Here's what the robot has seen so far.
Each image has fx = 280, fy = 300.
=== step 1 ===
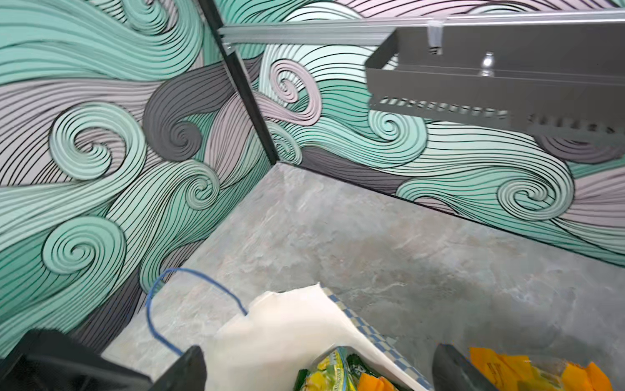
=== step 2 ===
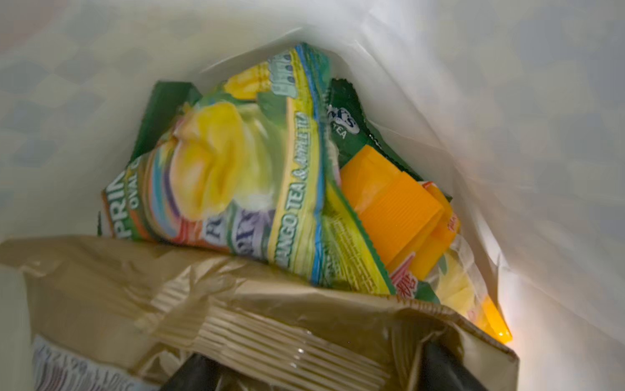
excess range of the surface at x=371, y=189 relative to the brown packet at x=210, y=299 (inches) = 1.5
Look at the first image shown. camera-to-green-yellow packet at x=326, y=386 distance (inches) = 15.9
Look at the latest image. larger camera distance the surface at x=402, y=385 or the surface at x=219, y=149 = surface at x=219, y=149
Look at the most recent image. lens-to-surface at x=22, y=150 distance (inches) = 3.9
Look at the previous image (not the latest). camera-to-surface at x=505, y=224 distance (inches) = 23.6
